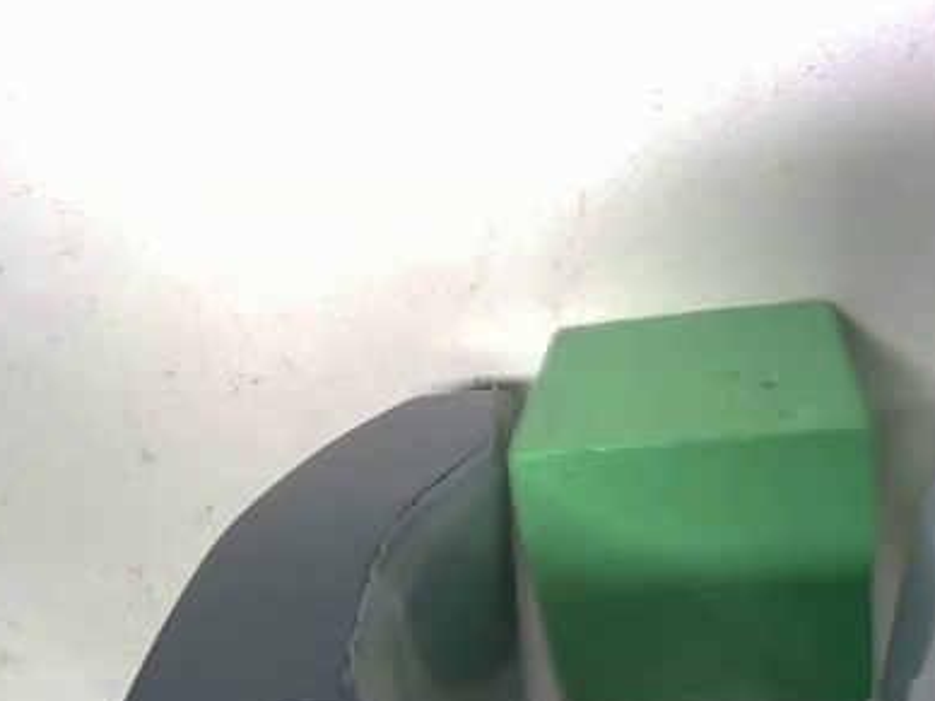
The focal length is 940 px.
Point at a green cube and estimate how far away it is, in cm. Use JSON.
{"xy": [700, 514], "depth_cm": 10.3}
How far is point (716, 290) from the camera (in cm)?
13.3
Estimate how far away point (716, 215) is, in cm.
12.7
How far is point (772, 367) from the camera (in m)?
0.11
